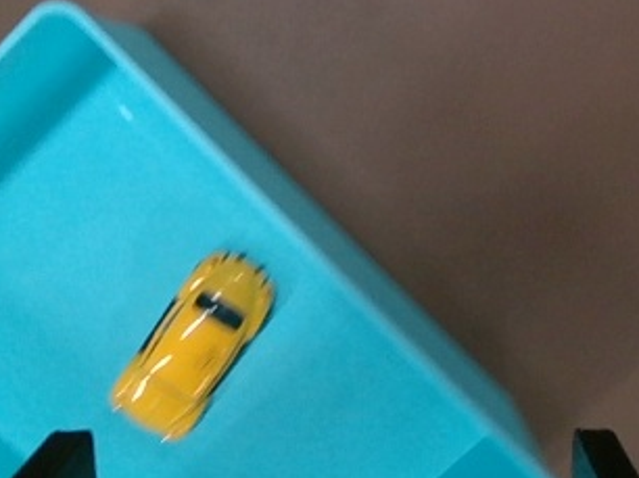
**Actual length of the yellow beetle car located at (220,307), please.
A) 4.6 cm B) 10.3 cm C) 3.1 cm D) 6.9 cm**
B) 10.3 cm

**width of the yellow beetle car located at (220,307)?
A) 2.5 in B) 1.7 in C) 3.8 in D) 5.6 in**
B) 1.7 in

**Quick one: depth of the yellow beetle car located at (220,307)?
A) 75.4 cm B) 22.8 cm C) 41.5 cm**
C) 41.5 cm

